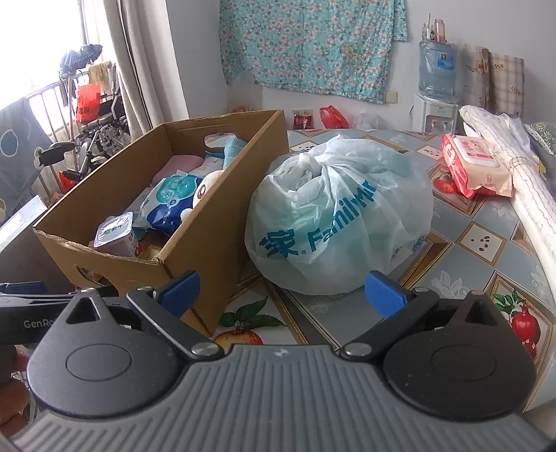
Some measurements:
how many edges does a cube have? a cube has 12 edges.
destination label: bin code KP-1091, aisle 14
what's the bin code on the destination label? the bin code is KP-1091.
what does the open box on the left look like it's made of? brown cardboard
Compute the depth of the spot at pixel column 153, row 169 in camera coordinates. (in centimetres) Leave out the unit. 50
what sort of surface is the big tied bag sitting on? a grey table top with a fruit pattern
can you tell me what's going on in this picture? a black gripper with blue tips is facing a patterned table that holds an open box of packaged items and a big tied bag, with a curtain and a water dispenser behind.
